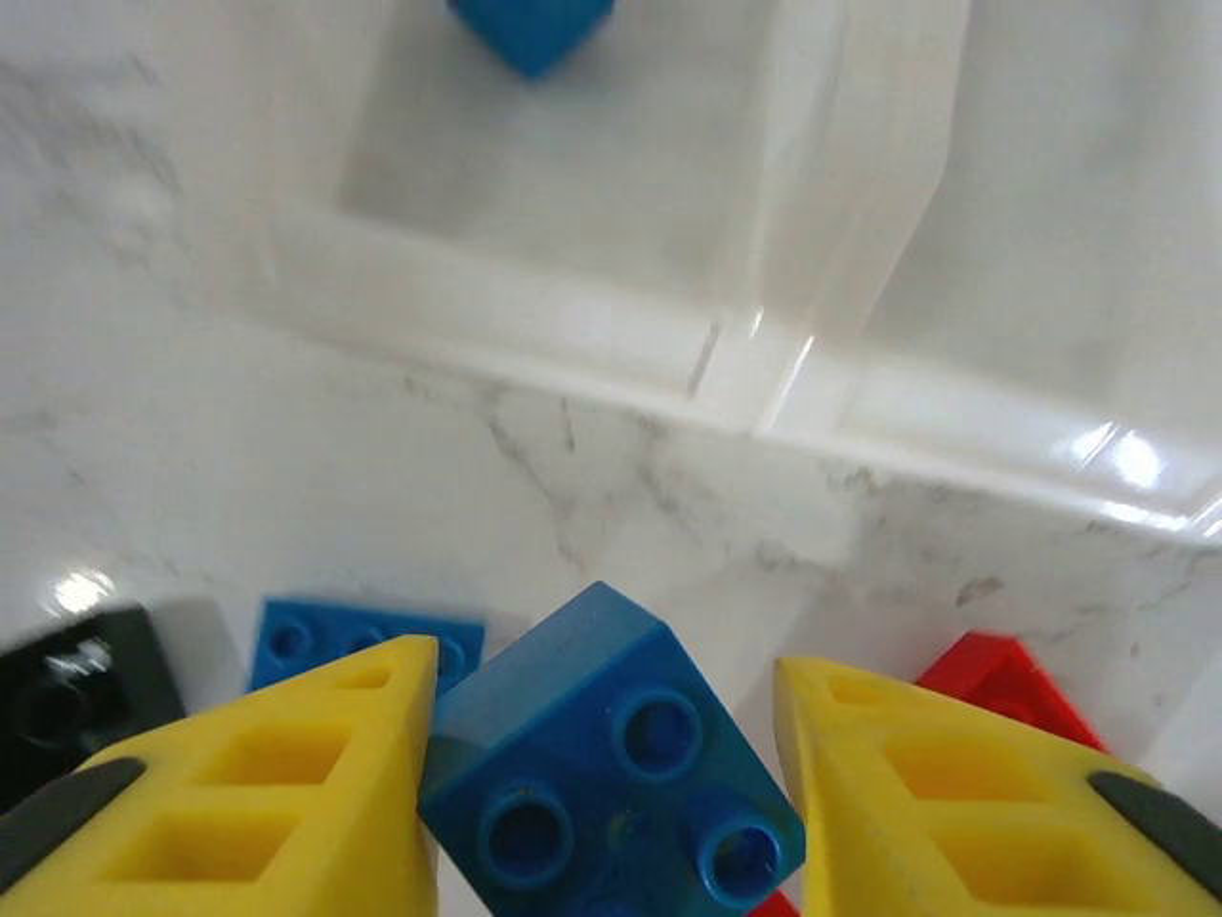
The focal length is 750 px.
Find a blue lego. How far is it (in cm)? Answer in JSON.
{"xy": [596, 788], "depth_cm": 7.9}
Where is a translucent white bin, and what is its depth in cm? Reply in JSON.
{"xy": [669, 228], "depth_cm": 20.0}
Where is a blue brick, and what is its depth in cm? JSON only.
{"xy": [302, 635], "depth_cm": 15.7}
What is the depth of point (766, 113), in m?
0.209
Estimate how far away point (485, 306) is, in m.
0.152
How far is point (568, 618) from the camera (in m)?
0.102
